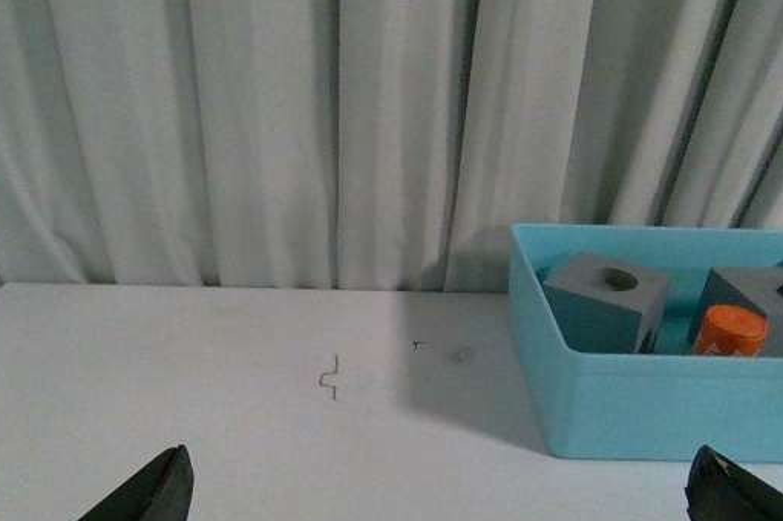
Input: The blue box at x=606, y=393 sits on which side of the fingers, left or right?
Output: right
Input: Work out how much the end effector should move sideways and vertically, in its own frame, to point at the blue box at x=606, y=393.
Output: 156 mm to the right, 187 mm down
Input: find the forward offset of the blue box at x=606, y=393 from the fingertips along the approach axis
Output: approx. 271 mm
